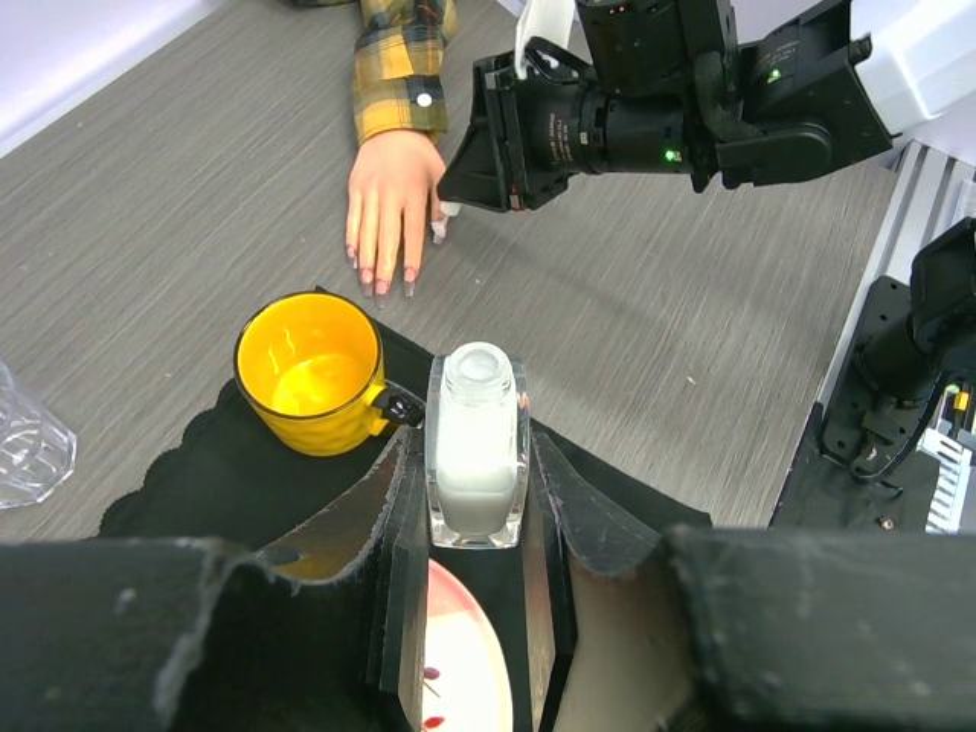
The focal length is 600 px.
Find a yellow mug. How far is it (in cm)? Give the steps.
Position in the image: (310, 349)
Edge pixels: (274, 302), (359, 443)
Size in pixels = sqrt((359 - 274)**2 + (443 - 302)**2) = 165 px
Actual size ~ 10.8 cm
Depth = focal length * actual size / size in pixels = 600 * 10.8 / 165 = 39.3 cm
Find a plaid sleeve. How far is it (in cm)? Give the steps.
Position in the image: (398, 92)
Edge pixels: (354, 71), (439, 71)
Size in pixels = 439 - 354 = 85 px
Actual size ~ 7.9 cm
Depth = focal length * actual size / size in pixels = 600 * 7.9 / 85 = 55.8 cm
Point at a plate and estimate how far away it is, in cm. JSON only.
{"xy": [465, 677], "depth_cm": 36.0}
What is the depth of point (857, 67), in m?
0.272
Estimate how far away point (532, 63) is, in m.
0.369
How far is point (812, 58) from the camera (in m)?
0.290
